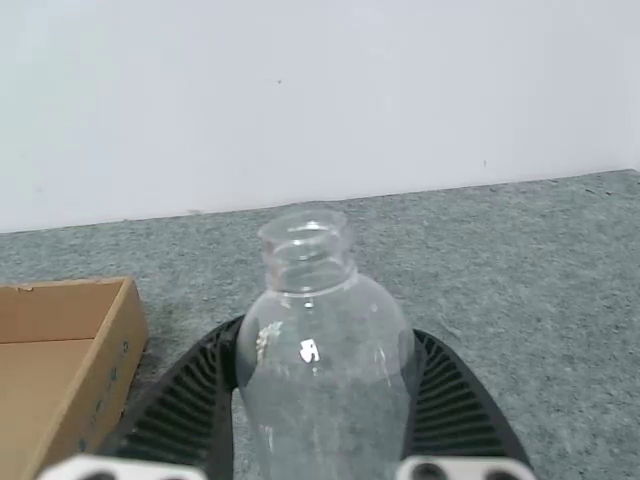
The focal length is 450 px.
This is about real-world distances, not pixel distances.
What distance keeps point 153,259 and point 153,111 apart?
5.54 inches

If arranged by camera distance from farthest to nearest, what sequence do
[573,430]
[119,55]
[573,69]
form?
1. [573,69]
2. [119,55]
3. [573,430]

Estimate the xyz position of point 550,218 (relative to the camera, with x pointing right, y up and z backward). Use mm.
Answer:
(225, 23, -461)

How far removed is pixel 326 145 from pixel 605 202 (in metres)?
0.306

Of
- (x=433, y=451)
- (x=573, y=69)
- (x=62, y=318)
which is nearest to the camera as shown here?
(x=433, y=451)

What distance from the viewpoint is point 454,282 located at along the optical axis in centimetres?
37.8

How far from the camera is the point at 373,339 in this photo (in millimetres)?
110

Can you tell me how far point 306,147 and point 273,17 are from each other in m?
0.125

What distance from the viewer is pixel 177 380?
9.5 centimetres

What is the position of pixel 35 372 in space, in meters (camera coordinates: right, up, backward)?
(-0.197, -0.088, -0.302)

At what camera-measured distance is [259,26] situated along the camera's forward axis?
1.341ft

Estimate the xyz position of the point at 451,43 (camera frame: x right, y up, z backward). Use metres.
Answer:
(0.119, 0.193, -0.443)

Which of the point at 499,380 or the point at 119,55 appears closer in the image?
the point at 499,380

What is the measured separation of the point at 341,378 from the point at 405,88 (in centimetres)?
40.4

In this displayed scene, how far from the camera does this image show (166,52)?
1.334 ft

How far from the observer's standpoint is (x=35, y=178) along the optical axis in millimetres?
436

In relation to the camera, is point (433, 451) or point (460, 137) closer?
point (433, 451)

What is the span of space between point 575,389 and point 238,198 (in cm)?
35.5

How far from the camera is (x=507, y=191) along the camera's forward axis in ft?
1.685

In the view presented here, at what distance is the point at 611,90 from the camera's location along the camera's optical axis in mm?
496

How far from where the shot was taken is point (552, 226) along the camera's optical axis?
1.470 feet

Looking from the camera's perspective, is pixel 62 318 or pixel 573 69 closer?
pixel 62 318

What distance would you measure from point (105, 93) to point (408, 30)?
28.8cm
